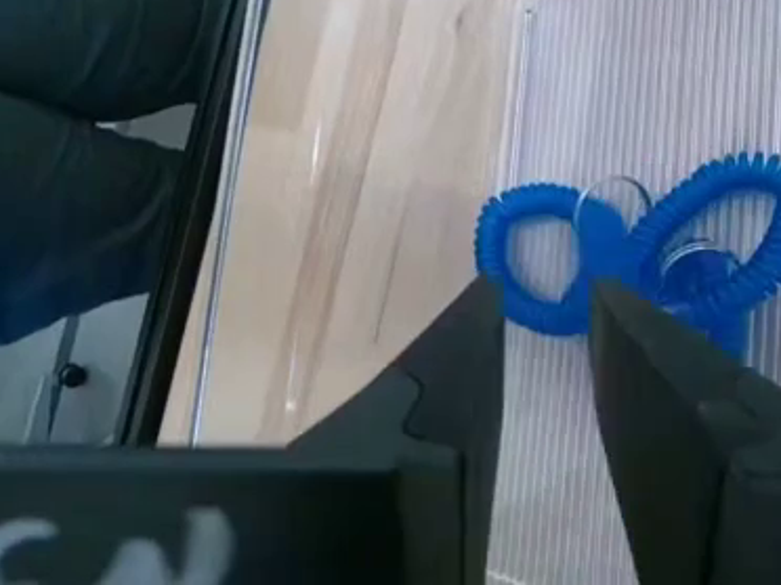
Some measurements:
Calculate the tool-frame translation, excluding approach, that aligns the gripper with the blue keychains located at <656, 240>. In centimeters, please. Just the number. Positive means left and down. (-3.9, 2.3)
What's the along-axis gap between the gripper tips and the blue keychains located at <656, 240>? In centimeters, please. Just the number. 8.5
